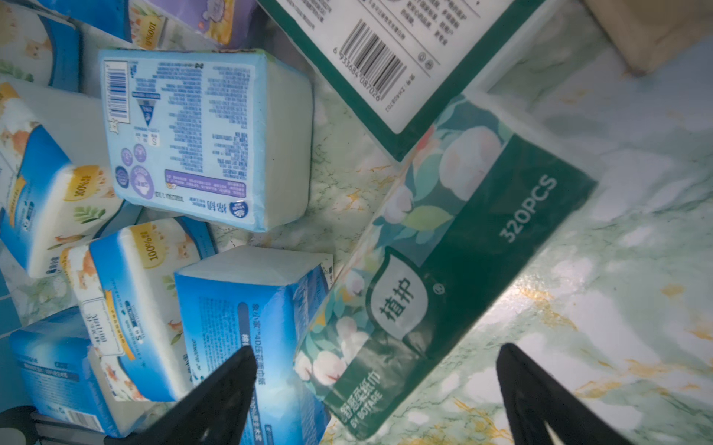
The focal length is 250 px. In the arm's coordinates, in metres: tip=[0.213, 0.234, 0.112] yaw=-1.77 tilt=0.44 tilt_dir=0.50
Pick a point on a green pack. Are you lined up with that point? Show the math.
Green pack: at (463, 249)
Spot straight below the gripper: (378, 344)
Error right in the image ~ 0.032 m
Error up in the image ~ 0.041 m
Image right, in the arm's axes = (cos(yaw), sin(yaw)) = (cos(-1.77), sin(-1.77)) = (-0.198, -0.980)
Image up, in the arm's axes = (-sin(yaw), cos(yaw)) = (0.980, -0.198)
Move = error right * image right + error up * image up = 0.032 * (-0.198, -0.980) + 0.041 * (0.980, -0.198) = (0.034, -0.039) m
New position = tip + move = (0.213, 0.234) + (0.034, -0.039) = (0.247, 0.195) m
Length of the move = sqrt(0.034**2 + (-0.039)**2) = 0.052 m
Lined up (within 0.02 m)? 0.052 >= 0.02, so no
